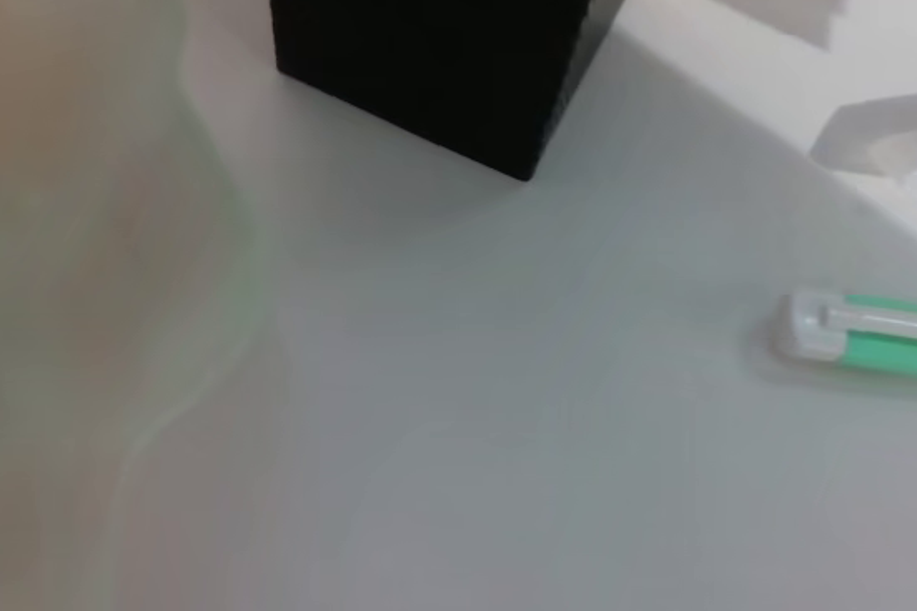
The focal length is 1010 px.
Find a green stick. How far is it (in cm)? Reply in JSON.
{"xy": [889, 340], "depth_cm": 22.9}
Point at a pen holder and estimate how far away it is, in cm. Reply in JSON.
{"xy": [440, 10], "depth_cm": 21.0}
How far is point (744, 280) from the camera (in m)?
0.242
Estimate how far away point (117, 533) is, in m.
0.208
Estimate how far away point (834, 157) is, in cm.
25.8
